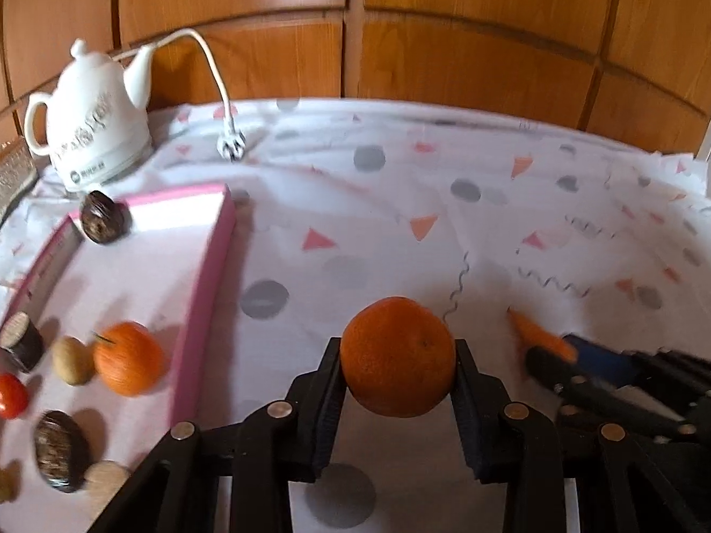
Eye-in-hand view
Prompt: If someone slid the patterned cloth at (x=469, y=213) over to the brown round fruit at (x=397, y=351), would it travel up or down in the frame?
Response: down

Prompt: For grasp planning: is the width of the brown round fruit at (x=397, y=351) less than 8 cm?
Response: yes

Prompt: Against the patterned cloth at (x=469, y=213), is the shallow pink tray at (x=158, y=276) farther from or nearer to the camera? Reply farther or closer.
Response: closer

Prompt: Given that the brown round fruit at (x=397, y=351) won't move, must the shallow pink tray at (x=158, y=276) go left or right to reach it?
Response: right

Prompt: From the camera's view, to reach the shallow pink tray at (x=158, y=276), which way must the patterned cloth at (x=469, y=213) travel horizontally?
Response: left

